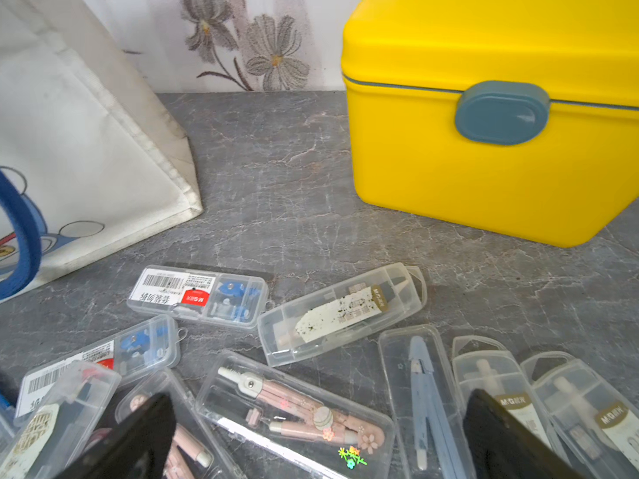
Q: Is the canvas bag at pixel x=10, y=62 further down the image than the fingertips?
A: no
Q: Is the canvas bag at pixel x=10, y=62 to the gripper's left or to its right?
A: left
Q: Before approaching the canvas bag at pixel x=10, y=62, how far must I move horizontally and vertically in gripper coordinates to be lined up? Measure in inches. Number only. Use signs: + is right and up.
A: -7.6, 4.0
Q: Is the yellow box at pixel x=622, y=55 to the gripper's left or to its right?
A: right
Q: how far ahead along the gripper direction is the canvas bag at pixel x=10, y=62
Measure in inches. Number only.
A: 5.9
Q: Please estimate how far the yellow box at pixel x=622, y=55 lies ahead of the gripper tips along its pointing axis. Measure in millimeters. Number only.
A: 98
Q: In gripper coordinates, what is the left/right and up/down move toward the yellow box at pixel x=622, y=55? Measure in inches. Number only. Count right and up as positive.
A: 5.6, 4.0
